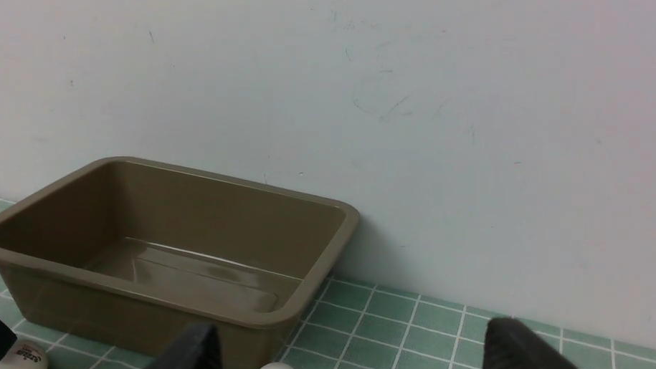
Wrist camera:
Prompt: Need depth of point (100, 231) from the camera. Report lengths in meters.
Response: 0.720 metres

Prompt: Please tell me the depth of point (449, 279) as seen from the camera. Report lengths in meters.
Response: 0.670 metres

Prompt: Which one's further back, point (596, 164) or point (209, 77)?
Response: Point (209, 77)

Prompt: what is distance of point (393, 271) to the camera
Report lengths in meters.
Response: 0.689 metres

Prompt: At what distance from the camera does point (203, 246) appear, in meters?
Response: 0.729 metres

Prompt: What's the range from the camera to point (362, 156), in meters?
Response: 0.643 metres

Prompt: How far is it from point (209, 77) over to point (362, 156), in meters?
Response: 0.175 metres

